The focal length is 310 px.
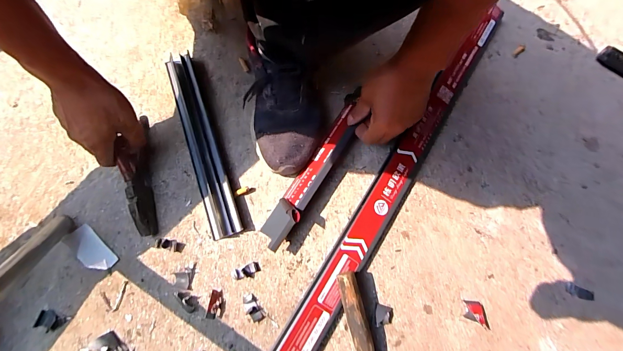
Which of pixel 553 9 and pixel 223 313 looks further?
pixel 553 9

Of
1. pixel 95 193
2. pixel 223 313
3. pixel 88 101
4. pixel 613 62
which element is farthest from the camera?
pixel 613 62

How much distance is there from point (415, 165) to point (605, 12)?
0.531 m

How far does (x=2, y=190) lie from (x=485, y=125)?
2.515 ft

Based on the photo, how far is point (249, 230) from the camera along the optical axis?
1.504 feet

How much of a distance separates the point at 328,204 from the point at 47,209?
41.3cm

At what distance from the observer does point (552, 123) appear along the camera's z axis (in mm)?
538

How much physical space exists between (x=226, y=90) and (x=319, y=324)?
39.7 centimetres

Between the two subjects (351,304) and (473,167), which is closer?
(351,304)

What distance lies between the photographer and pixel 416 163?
1.623 feet

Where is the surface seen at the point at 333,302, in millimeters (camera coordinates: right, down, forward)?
(29, 169, 414)

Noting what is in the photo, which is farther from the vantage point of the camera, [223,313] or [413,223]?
[413,223]

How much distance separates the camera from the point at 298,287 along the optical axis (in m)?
0.439

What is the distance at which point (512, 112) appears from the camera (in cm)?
54.4

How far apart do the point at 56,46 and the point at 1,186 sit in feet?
0.940

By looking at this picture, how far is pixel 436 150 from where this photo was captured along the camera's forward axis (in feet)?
1.693

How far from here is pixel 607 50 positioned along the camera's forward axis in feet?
1.856

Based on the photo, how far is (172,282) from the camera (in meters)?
0.432

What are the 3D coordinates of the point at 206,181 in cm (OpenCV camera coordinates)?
(-16.2, 0.9, 47.5)

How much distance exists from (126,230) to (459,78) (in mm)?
585

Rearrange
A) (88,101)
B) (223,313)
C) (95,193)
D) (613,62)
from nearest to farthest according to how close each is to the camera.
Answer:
1. (88,101)
2. (223,313)
3. (95,193)
4. (613,62)

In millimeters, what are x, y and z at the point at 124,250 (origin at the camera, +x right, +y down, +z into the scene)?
(-266, 106, 442)

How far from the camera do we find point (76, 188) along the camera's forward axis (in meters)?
0.466
